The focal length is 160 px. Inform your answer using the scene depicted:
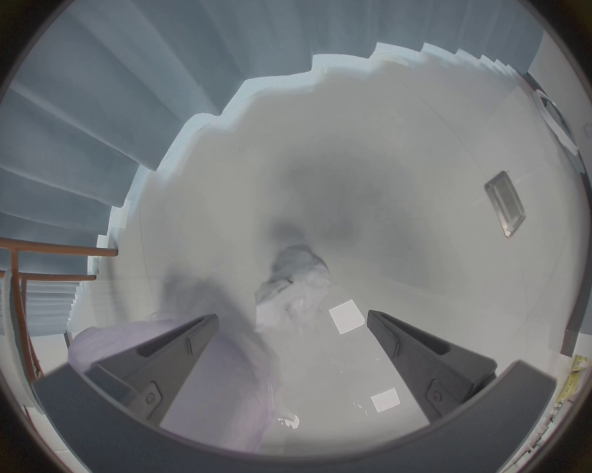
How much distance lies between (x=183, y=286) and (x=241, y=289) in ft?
0.478

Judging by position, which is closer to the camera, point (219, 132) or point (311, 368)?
point (311, 368)

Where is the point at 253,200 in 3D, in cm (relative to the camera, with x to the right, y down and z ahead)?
(-7.3, -6.2, 27.3)

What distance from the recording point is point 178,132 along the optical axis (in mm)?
320

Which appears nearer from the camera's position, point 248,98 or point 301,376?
point 301,376

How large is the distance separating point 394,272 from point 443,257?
87mm

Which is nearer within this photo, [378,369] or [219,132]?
[378,369]

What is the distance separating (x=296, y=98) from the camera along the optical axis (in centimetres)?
28.2

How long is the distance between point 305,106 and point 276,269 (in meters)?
0.318

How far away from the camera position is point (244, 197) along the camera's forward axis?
0.912 feet

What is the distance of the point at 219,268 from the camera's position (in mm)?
272

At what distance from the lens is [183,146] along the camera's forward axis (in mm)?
341

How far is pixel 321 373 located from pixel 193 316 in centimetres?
26.2

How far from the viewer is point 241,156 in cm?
29.1

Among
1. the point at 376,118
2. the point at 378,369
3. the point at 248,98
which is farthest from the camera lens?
the point at 248,98

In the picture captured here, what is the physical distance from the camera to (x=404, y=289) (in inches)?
8.07

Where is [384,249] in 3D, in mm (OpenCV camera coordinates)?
(129, 18, 219)

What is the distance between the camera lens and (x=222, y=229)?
0.280m

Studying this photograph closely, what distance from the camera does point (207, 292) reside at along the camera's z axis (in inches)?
10.73

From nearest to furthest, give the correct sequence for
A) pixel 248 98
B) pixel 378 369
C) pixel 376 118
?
pixel 378 369 < pixel 376 118 < pixel 248 98

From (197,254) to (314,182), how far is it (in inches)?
10.02

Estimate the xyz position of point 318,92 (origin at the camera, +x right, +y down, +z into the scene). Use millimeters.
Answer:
(47, -303, 273)

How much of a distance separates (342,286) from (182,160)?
0.449m
